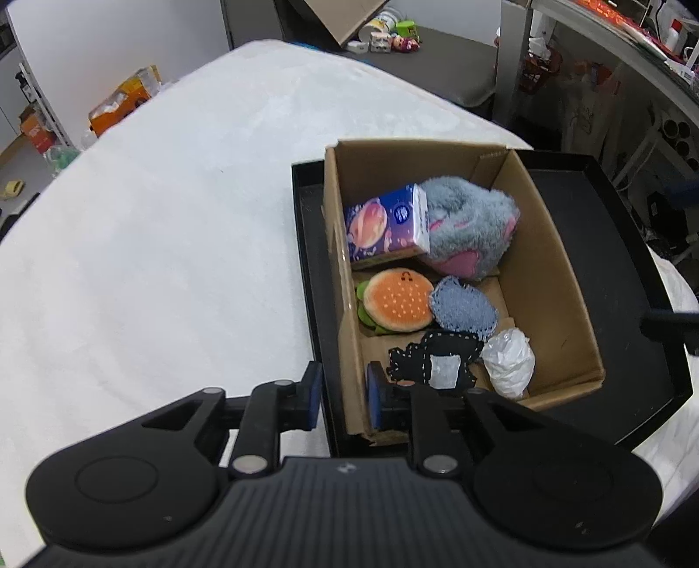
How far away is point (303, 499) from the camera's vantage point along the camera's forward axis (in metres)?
0.049

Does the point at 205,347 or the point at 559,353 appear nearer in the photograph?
the point at 559,353

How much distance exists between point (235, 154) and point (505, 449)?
405 millimetres

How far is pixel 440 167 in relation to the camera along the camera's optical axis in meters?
0.244

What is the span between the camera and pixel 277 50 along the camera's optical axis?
0.491 m

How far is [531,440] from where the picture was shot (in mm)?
61

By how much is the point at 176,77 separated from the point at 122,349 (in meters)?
1.479

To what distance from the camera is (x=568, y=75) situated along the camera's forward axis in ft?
1.551

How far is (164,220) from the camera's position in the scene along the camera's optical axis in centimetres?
32.0

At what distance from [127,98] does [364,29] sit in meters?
0.919

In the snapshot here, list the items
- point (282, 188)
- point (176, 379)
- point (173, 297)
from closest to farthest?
point (176, 379)
point (173, 297)
point (282, 188)

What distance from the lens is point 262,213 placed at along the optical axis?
320 millimetres

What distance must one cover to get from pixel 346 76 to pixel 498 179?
0.336 metres

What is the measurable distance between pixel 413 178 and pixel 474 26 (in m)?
0.780

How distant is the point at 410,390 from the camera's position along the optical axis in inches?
3.91

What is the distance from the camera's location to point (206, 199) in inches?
13.03

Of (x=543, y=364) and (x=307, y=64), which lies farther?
(x=307, y=64)

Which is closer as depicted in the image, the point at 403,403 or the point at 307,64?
the point at 403,403

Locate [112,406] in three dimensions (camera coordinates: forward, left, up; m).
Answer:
(0.230, 0.214, -0.105)

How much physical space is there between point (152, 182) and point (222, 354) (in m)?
0.258

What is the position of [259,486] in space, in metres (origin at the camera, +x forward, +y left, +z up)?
(0.051, 0.016, -0.036)

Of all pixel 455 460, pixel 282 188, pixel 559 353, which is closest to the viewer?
pixel 455 460

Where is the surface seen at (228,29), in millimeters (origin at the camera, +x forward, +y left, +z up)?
(1142, 577, 1305)
